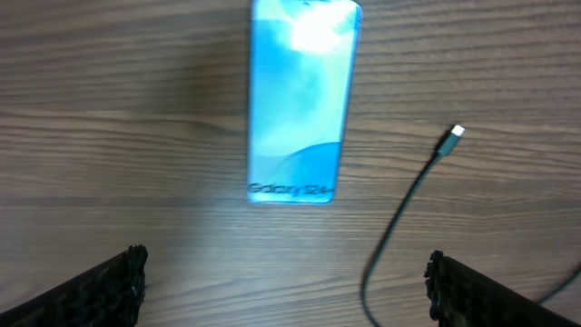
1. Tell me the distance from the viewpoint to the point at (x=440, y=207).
Approx. 0.280 metres
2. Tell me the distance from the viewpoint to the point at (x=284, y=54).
Approx. 0.208 metres
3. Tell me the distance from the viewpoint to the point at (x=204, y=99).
Approx. 0.224 metres
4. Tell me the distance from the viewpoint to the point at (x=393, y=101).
Approx. 0.236 metres
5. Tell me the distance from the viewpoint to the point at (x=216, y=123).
Approx. 0.231 metres
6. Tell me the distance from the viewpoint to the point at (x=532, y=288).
Approx. 0.334 metres
